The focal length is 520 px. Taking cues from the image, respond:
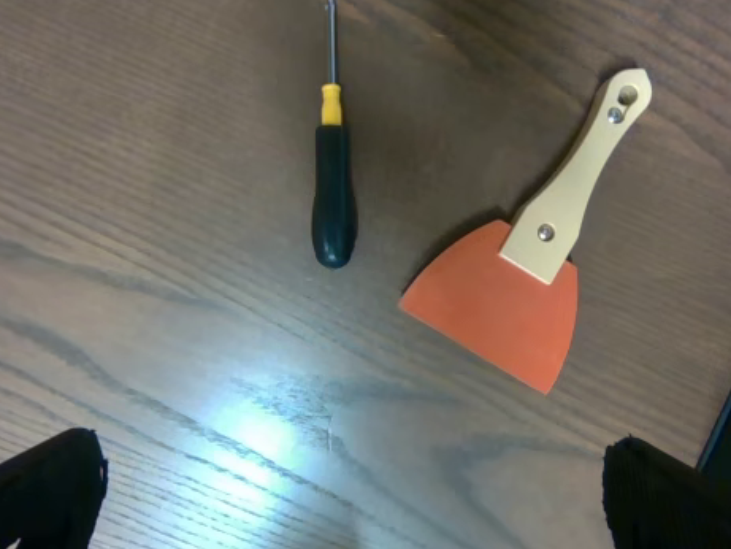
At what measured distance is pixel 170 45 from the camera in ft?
0.94

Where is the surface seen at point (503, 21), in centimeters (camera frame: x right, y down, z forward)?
(7.8, -14.4, 29.5)

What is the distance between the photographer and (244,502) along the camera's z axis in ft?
0.97

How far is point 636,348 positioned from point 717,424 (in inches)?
2.64

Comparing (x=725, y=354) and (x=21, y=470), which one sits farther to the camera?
(x=725, y=354)

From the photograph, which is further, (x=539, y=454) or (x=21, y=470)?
(x=539, y=454)

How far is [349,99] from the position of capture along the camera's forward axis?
0.958ft

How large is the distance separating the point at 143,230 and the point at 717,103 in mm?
339

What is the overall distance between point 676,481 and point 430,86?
25.8 cm

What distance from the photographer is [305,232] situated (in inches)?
11.52

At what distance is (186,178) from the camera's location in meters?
0.29

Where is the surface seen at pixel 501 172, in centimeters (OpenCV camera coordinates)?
(7.8, -5.8, 29.6)

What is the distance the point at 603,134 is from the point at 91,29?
29.0 centimetres

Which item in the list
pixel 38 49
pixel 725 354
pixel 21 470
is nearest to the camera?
pixel 21 470

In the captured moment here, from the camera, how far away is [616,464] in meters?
0.09

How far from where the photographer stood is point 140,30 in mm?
286

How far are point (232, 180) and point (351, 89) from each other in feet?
0.28

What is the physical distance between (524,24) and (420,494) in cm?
27.7

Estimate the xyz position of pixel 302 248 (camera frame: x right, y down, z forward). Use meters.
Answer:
(-0.036, -0.015, 0.293)

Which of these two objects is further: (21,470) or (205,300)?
(205,300)

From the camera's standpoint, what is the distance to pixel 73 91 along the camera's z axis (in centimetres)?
28.5

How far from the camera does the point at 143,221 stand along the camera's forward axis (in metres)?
0.29

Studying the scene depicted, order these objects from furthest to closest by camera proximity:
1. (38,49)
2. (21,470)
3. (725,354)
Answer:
1. (725,354)
2. (38,49)
3. (21,470)
